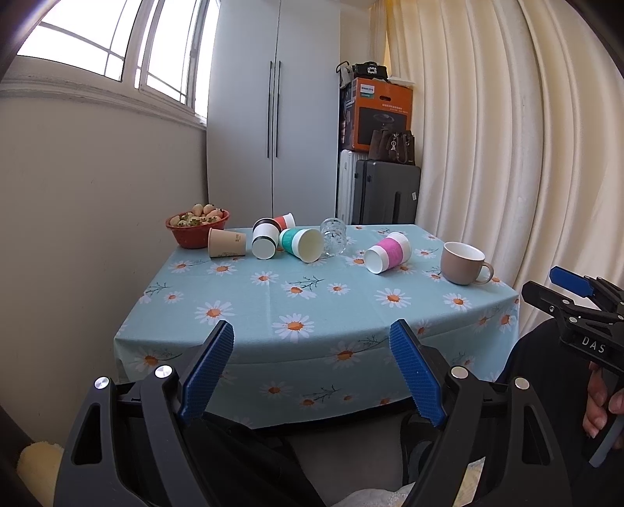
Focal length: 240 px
Please identify which of the pink-banded cup at (387, 254) and point (445, 433) is nearest the camera.
Point (445, 433)
Between the daisy tablecloth at (272, 312) and the teal-banded cup at (301, 242), which is nearer the lens?
The daisy tablecloth
quick check: the white wardrobe at (272, 116) or the red cup at (285, 221) closer to cam?
The red cup
Which is the far one, the orange box at (376, 113) or the tan paper cup at (226, 242)?
The orange box
Distance of the beige mug at (461, 262) from camera < 80 cm? Reply YES or NO.
YES
Which is farther from the spot the photo was taken from, point (366, 204) or the black-banded cup at (265, 238)?
Point (366, 204)
